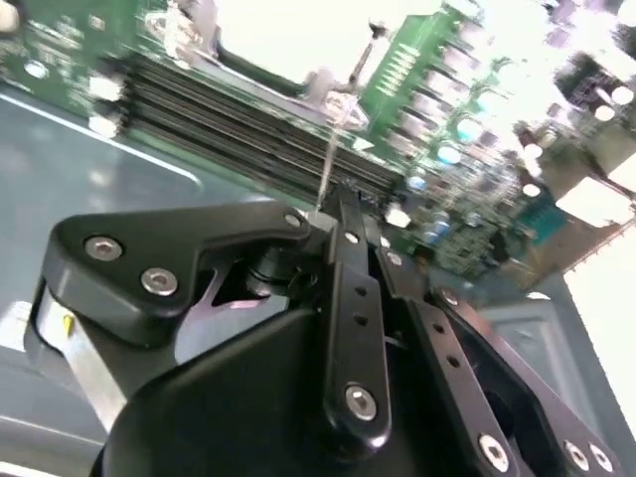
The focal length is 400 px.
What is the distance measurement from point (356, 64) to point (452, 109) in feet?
0.156

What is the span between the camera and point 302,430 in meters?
0.062

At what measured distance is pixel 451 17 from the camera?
0.489 ft

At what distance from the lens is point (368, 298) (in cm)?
9.0

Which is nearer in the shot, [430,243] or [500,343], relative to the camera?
[500,343]

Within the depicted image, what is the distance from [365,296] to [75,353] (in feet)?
0.193

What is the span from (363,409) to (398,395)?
0.062ft

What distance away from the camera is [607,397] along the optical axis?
0.472 ft

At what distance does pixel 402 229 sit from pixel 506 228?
55 millimetres

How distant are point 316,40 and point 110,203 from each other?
4.49 inches

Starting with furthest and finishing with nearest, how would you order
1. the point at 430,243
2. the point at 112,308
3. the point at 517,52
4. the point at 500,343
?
1. the point at 430,243
2. the point at 517,52
3. the point at 500,343
4. the point at 112,308

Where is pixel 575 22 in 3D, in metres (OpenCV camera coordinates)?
(0.097, -0.080, 0.145)

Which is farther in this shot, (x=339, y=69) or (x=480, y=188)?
(x=480, y=188)

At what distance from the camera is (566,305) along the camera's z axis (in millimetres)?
176

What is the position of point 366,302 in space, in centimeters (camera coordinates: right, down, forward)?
(1.1, 1.5, 8.8)

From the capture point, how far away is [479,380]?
0.099 meters

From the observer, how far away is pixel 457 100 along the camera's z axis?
171mm

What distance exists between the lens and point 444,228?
0.691 feet

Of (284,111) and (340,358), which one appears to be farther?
(284,111)

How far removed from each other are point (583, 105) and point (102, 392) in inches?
7.38

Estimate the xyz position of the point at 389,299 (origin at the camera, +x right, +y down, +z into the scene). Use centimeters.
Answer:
(1.9, 1.7, 10.4)

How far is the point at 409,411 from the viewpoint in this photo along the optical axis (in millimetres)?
75

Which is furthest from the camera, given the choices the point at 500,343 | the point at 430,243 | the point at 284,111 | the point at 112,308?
the point at 430,243
